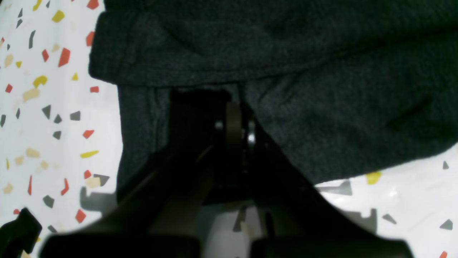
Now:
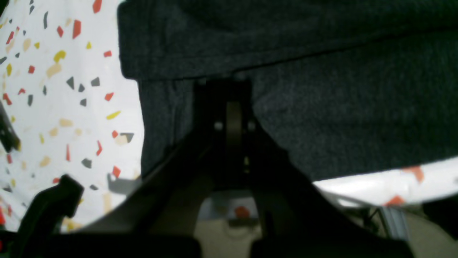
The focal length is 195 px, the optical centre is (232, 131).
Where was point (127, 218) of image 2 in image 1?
on the gripper
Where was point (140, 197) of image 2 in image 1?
on the gripper
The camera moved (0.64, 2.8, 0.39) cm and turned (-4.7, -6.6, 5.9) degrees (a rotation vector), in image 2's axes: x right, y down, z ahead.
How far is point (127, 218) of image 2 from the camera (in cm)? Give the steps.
Match in image 1: it moves with the camera, so can't triangulate
Estimated depth ~ 5.2 cm
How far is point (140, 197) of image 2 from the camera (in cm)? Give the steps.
Match in image 1: it moves with the camera, so can't triangulate
Estimated depth ~ 5.9 cm
